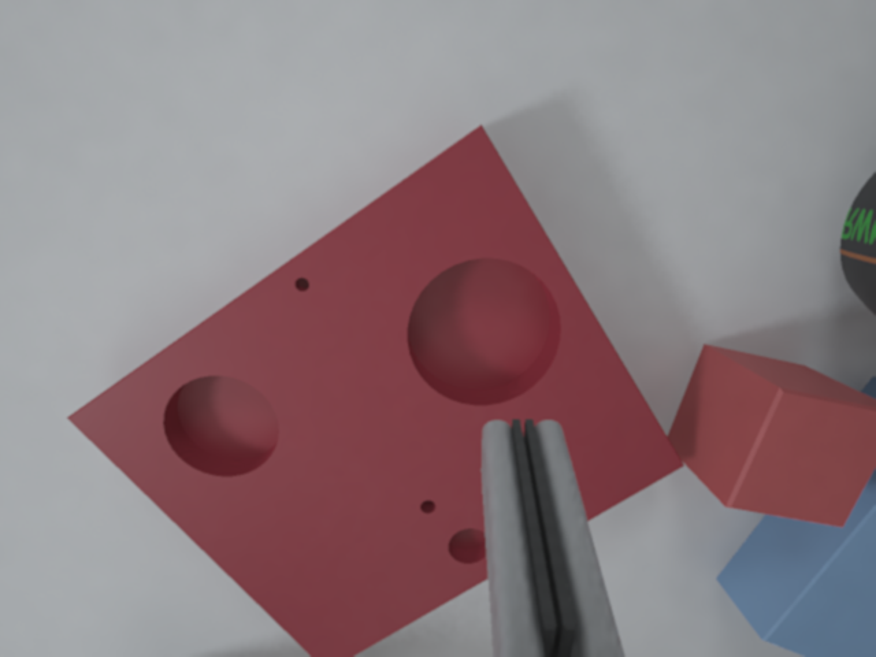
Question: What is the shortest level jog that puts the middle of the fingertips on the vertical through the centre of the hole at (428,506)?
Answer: 0.073 metres.

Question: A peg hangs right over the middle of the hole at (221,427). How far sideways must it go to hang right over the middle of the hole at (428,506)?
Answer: 0.076 metres.

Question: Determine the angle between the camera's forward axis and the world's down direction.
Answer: 17°.

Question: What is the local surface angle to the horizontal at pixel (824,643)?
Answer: 0°.

